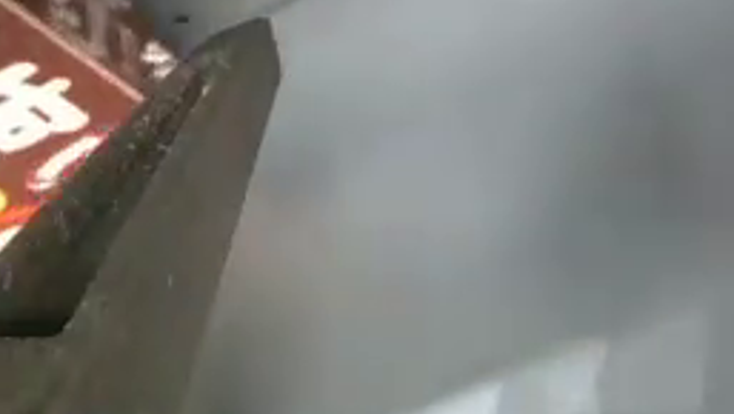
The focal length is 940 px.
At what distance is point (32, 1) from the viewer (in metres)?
0.261

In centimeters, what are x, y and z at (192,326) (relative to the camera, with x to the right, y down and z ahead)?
(-1.8, 1.2, 10.8)

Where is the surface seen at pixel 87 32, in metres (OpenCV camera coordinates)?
(-0.075, -0.049, 0.279)

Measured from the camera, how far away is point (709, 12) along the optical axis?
0.888 feet

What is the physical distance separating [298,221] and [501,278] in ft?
0.230

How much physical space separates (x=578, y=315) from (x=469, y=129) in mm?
69

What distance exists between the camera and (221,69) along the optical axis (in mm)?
115

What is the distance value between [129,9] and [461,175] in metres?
0.115

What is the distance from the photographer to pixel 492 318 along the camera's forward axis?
0.265 meters

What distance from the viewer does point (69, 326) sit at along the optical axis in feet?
0.282

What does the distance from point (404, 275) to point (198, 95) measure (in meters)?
0.177

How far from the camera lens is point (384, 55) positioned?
1.038 ft

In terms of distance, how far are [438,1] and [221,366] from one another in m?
0.133

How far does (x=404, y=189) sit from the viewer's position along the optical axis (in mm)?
294

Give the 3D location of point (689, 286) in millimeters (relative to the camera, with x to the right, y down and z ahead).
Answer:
(85, 21, 245)

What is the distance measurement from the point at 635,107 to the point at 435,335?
87 mm

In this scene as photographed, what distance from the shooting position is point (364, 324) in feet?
0.927

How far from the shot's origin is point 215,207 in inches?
4.46
